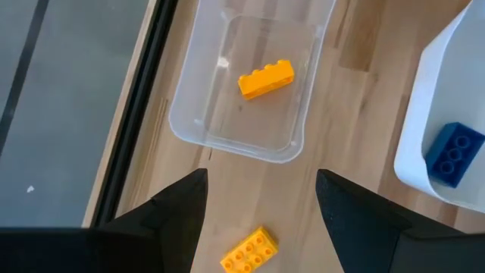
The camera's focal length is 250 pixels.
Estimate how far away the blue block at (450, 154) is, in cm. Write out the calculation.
Physical size ≈ 6.5 cm
Edges: (435, 180), (468, 126)
Size in the image = sqrt((468 - 435)^2 + (180 - 126)^2) = 63 px
Depth = focal length * physical size / size in the image = 250 * 6.5 / 63 = 25.8 cm
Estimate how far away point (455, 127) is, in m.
0.258
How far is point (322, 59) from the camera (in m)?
0.315
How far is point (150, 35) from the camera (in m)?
0.339
